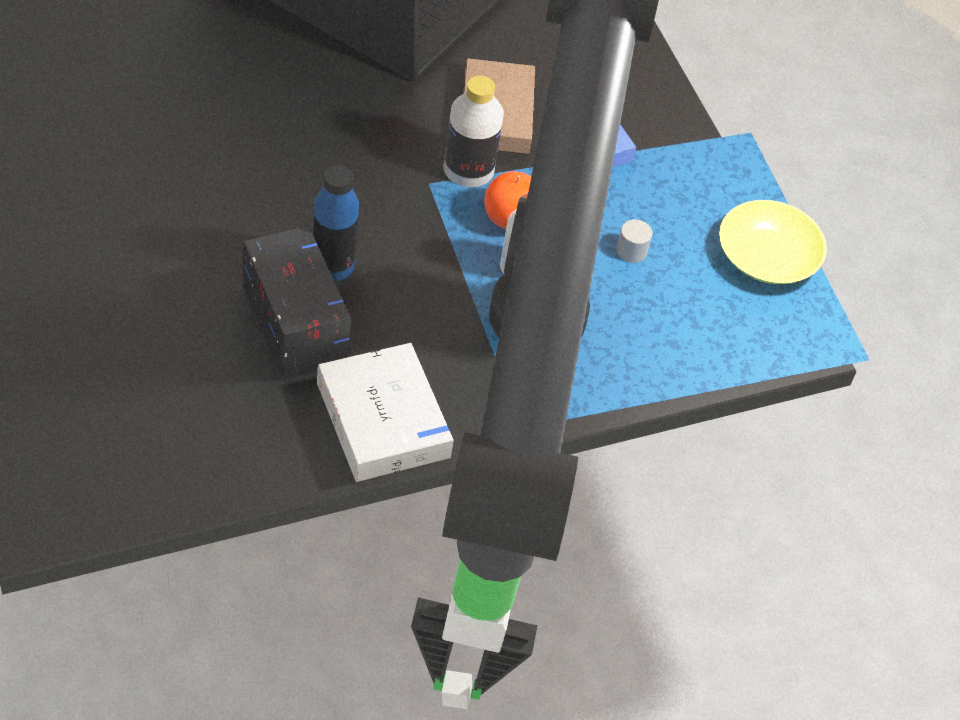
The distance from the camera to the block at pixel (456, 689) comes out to 1.62 m.
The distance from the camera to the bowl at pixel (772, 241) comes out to 2.14 m.
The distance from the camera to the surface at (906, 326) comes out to 3.03 m.
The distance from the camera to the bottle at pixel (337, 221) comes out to 1.96 m.
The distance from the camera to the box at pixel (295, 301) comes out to 1.92 m.
